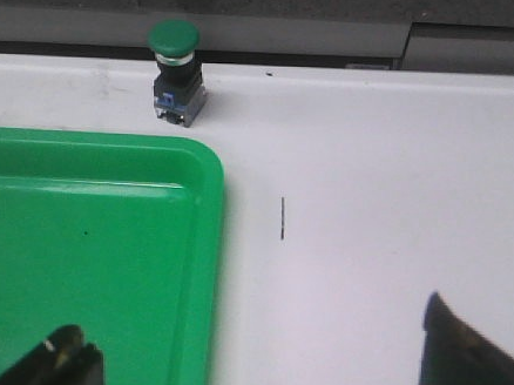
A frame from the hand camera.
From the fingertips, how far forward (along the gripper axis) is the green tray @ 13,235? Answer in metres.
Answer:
Around 0.266 metres.
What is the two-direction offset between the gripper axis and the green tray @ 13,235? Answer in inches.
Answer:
6.5 inches left, 3.5 inches down.
